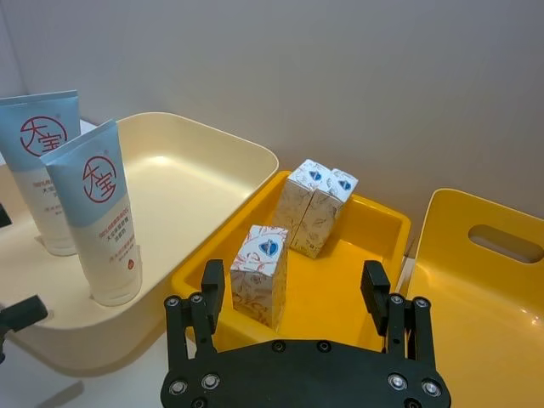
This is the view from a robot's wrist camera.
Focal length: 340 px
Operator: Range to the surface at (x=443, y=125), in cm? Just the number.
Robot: 36.7
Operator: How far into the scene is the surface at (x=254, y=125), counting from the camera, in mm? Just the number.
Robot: 478
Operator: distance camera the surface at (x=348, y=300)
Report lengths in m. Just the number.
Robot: 0.383
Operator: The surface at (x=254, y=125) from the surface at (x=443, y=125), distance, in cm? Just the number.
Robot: 24.3
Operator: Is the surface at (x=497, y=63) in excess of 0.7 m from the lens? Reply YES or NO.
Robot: NO.
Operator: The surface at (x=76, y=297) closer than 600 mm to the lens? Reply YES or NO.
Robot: YES.
